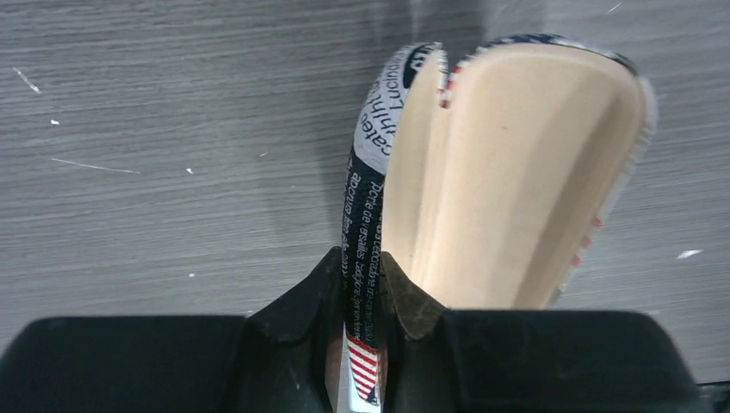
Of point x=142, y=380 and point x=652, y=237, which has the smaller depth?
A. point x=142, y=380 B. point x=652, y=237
A.
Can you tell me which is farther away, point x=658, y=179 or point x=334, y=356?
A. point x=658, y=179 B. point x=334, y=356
A.
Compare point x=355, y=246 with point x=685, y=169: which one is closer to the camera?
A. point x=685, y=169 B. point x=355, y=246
B.
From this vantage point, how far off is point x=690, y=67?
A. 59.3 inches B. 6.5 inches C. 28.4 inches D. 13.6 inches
B.
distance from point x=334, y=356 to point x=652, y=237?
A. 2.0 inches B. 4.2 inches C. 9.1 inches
C.
